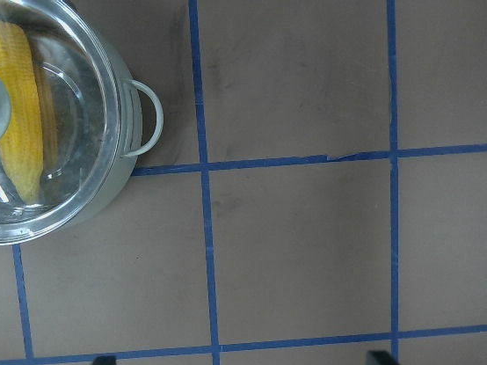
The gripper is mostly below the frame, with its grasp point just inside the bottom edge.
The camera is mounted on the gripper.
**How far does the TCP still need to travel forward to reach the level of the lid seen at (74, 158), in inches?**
10.7 inches.

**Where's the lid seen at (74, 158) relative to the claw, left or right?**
Left.

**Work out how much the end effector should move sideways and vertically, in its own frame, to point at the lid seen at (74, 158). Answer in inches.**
Left: 6.0 inches / up: 3.5 inches.

